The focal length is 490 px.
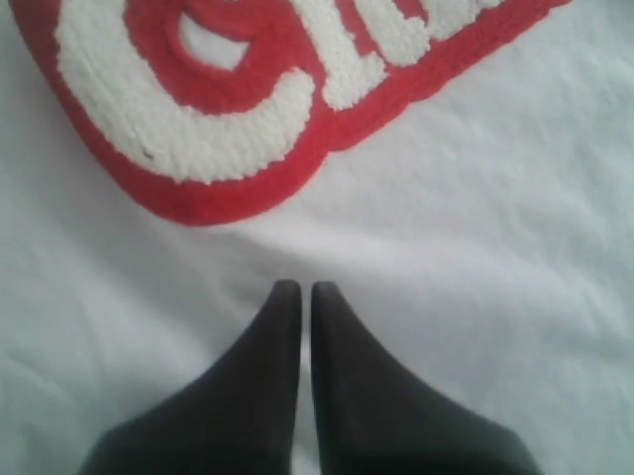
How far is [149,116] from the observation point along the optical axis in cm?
12.1

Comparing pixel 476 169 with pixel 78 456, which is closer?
pixel 78 456

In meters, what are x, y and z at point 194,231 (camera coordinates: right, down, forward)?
(-0.033, 0.004, 0.135)

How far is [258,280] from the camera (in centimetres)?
14.0

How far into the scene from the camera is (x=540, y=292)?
173 mm

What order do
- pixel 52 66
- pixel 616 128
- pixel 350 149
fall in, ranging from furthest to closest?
pixel 616 128 > pixel 350 149 > pixel 52 66

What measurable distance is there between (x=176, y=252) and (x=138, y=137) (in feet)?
0.107

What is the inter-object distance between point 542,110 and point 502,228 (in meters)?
0.049

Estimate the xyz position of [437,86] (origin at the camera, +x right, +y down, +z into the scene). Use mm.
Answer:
(42, -44, 168)

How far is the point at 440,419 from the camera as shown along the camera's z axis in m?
0.066

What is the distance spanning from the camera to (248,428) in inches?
2.46

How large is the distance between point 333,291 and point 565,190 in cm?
11.4

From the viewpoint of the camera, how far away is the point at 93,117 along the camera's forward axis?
0.391ft

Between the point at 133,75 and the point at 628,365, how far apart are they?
193 mm

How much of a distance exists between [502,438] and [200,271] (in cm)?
9.3

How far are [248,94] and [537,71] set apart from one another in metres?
0.116

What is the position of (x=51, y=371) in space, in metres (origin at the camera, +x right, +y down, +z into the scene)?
(-0.065, 0.038, 0.120)

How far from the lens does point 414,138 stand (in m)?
0.164

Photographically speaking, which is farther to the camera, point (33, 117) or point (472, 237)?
point (472, 237)

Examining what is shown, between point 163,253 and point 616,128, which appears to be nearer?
point 163,253

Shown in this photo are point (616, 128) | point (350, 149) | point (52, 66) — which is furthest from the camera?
point (616, 128)

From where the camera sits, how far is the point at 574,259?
0.179 metres

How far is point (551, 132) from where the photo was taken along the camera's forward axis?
18.3cm
